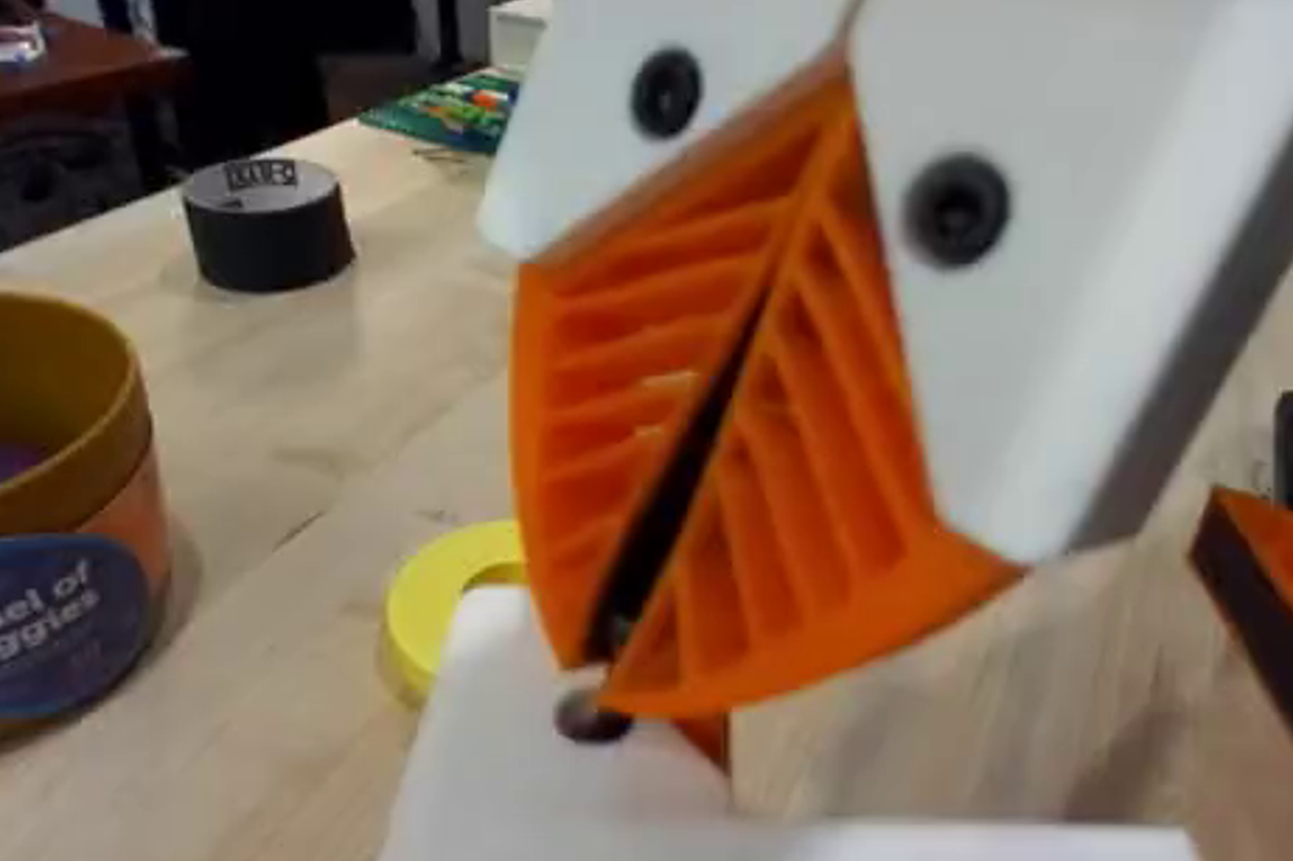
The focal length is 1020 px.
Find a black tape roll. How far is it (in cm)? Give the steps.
Location: (262, 203)
Edge pixels: (191, 239), (342, 209)
Span in pixels = √((342 − 191)² + (239 − 209)²) = 154 px
Actual span ≈ 8.2 cm
Depth = focal length × actual span ÷ span in pixels = 1020 × 8.2 ÷ 154 = 54.3 cm
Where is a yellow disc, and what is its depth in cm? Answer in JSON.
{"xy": [472, 556], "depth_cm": 39.0}
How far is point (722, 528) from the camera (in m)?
0.14
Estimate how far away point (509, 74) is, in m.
0.93
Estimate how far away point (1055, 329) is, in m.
0.10
